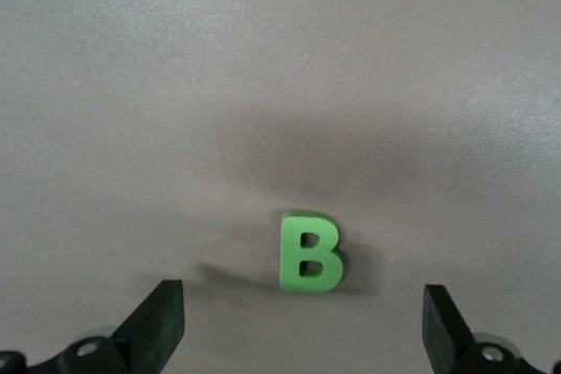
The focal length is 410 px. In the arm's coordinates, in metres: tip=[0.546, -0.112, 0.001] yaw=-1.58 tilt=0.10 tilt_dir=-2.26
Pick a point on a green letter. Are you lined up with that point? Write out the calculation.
Green letter: pixel (311, 264)
Going straight down, the gripper lands at: (303, 294)
Offset right in the image ≈ 0.004 m
Offset up in the image ≈ 0.015 m
Image right, in the arm's axes = (cos(yaw), sin(yaw)) = (cos(-1.58), sin(-1.58)) = (-0.009, -1.000)
Image up, in the arm's axes = (-sin(yaw), cos(yaw)) = (1.000, -0.009)
Move = offset right × image right + offset up × image up = 0.004 × (-0.009, -1.000) + 0.015 × (1.000, -0.009) = (0.015, -0.004) m
New position = tip + move = (0.546, -0.112) + (0.015, -0.004) = (0.561, -0.116) m
Length of the move = √(0.015² + (-0.004)²) = 0.016 m
Lined up (within 0.02 m)? 0.016 < 0.02, so yes
